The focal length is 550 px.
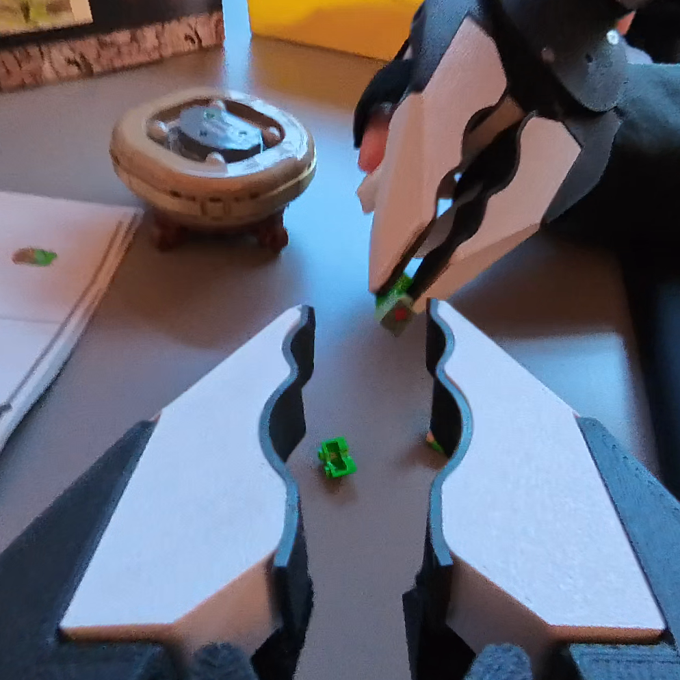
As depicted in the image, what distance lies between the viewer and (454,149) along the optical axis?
178mm

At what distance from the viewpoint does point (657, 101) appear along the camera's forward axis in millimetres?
293

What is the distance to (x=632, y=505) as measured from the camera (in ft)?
0.245

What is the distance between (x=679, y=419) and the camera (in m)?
0.237

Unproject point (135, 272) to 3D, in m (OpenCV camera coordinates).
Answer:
(-0.104, -0.034, 0.293)

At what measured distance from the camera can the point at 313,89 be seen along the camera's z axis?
1.517 feet

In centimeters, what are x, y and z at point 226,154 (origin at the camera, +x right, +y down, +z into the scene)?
(-5.6, -9.2, 28.3)

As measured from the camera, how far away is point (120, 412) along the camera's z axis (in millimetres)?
234

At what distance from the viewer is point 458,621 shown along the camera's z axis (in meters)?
0.072

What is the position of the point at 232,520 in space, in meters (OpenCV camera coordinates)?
(-0.015, 0.025, 0.076)

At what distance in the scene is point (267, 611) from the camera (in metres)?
0.072

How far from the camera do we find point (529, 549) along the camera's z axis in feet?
0.228
